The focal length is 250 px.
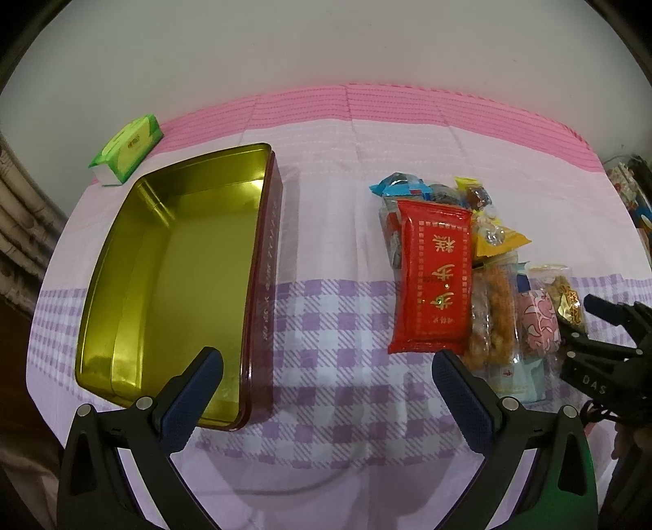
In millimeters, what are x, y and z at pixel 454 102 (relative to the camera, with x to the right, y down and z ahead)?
(230, -310, 325)

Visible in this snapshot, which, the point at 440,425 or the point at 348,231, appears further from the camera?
the point at 348,231

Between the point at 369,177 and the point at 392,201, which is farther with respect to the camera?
the point at 369,177

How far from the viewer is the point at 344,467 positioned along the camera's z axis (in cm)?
13.0

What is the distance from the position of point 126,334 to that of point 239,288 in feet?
0.440

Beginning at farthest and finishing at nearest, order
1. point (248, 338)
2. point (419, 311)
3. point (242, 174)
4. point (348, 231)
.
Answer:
point (242, 174) > point (348, 231) > point (419, 311) > point (248, 338)

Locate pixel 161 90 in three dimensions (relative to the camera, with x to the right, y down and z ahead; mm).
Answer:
(-338, -381, 319)

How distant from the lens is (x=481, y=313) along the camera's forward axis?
0.151 m

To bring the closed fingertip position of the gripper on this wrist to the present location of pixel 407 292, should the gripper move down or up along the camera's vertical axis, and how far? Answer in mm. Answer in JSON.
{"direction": "up", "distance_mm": 24}

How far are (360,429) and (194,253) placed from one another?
207 mm

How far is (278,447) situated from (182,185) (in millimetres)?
273

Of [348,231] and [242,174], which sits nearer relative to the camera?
[348,231]

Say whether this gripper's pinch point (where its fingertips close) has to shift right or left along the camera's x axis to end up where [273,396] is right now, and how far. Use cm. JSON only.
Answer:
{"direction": "left", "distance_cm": 3.7}

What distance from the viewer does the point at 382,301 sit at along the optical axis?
0.601 feet

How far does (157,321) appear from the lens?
18.9cm

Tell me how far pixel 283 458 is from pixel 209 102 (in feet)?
1.858

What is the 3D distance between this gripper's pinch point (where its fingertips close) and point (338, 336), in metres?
0.045

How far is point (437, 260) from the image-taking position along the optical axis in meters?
0.160

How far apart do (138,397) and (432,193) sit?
32.4 centimetres

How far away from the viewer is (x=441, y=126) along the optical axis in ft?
0.953

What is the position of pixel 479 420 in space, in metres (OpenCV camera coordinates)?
(0.050, 0.047, 0.060)

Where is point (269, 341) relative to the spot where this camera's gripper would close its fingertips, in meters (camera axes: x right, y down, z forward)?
(-0.040, 0.011, 0.037)

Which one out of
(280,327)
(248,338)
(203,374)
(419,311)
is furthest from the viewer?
(280,327)

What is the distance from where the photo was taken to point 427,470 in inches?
4.81

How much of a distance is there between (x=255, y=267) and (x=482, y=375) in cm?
16.9

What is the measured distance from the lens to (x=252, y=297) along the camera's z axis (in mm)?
140

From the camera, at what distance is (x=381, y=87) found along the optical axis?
0.346 m
